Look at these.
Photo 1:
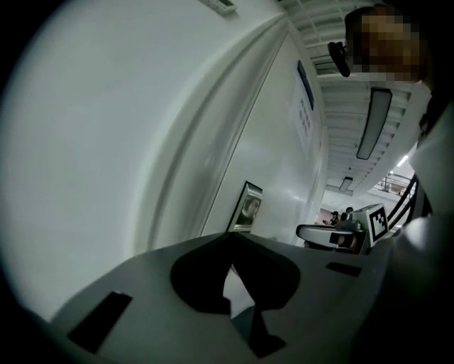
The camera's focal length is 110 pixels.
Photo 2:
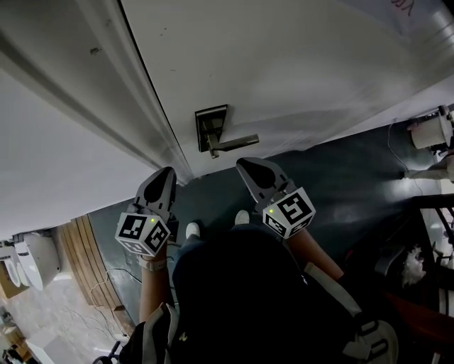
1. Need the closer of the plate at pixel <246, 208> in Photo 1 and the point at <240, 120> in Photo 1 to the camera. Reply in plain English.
The nearer to the camera, of the plate at pixel <246, 208> in Photo 1 and the point at <240, 120> in Photo 1, is the point at <240, 120> in Photo 1.
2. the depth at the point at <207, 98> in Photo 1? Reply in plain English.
The image puts the point at <207, 98> in Photo 1 at a depth of 10.9 centimeters.
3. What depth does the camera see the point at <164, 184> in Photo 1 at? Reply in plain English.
The distance from the camera to the point at <164, 184> in Photo 1 is 10.0 centimeters.
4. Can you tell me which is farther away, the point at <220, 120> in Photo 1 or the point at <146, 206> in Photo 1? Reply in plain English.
Between the point at <220, 120> in Photo 1 and the point at <146, 206> in Photo 1, the more distant from the lens is the point at <220, 120> in Photo 1.
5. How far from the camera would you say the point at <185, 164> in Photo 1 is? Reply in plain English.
The distance from the camera to the point at <185, 164> in Photo 1 is 11.4 centimeters.
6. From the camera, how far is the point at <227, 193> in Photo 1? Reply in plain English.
The depth of the point at <227, 193> in Photo 1 is 19.8 centimeters.
